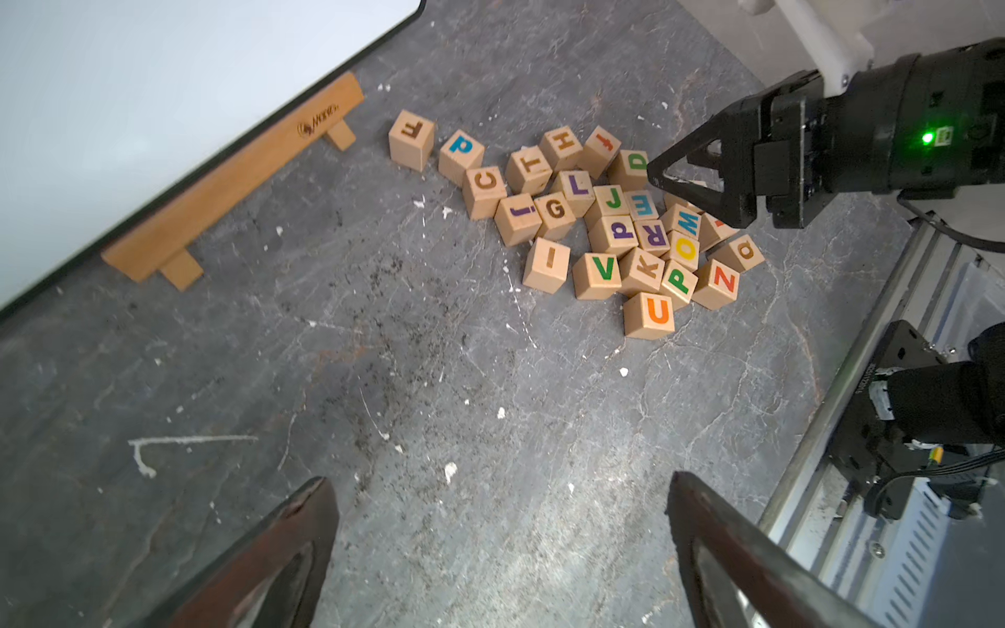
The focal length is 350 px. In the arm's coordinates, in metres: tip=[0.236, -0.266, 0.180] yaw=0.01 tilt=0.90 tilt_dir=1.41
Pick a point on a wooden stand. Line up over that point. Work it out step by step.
Wooden stand: at (227, 184)
Going straight down, the gripper lands at: (451, 478)
Gap right in the picture ≈ -0.155 m
Gap up in the picture ≈ 0.163 m
Picture right, in the arm's axes = (cos(yaw), sin(yaw)) = (cos(0.01), sin(0.01)) = (1.000, 0.010)
Picture up, in the arm's axes = (-sin(yaw), cos(yaw)) = (-0.010, 1.000)
Move = gap right · picture right + gap up · picture up = -0.155 · (1.000, 0.010) + 0.163 · (-0.010, 1.000) = (-0.157, 0.161) m
Target = tip + move = (0.236, -0.266) + (-0.157, 0.161) = (0.079, -0.105) m
Length of the move = √((-0.157)² + 0.161²) = 0.225 m
Lined up already (within 0.02 m)? 0.225 ≥ 0.02, so no
